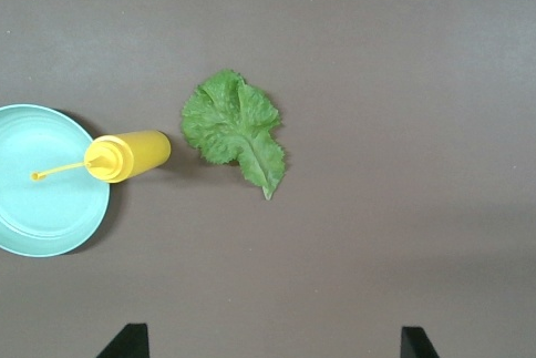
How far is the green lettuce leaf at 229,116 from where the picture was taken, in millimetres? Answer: Around 546 millimetres.
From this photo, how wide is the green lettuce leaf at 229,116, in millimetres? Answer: About 140 millimetres, judging by the image.
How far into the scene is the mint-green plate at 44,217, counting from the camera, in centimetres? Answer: 57.0 centimetres or so.
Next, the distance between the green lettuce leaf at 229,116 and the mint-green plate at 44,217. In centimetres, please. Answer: Around 28.6 centimetres, point to point.
